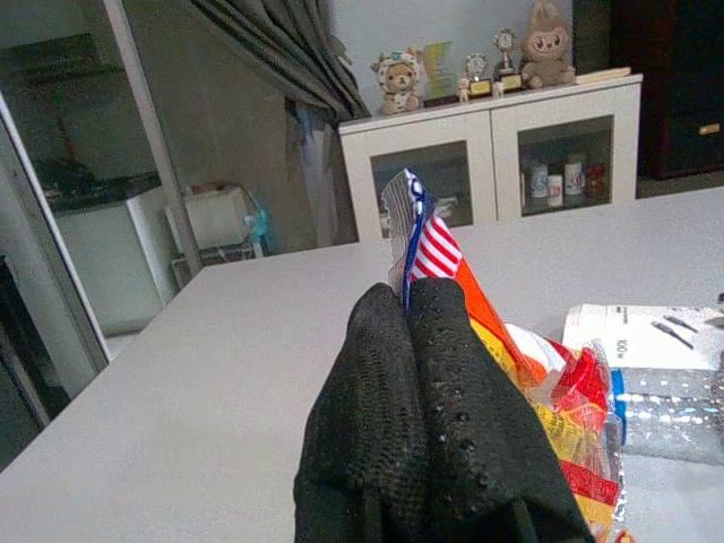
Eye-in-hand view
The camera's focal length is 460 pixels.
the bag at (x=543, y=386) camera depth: 140 millimeters
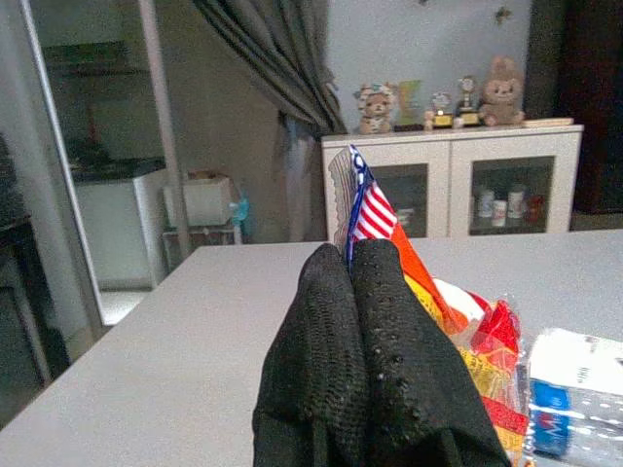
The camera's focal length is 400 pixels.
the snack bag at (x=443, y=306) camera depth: 120 millimeters
